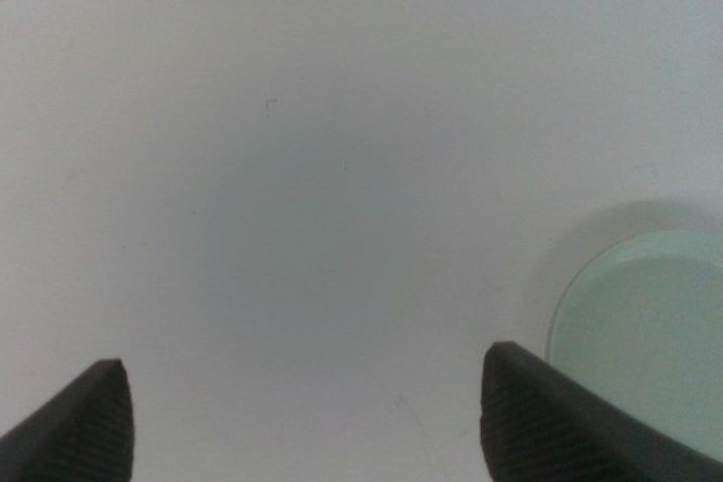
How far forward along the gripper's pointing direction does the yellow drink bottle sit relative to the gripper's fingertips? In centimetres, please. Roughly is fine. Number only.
not in the image
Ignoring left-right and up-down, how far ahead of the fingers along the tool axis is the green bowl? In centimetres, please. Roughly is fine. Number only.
24
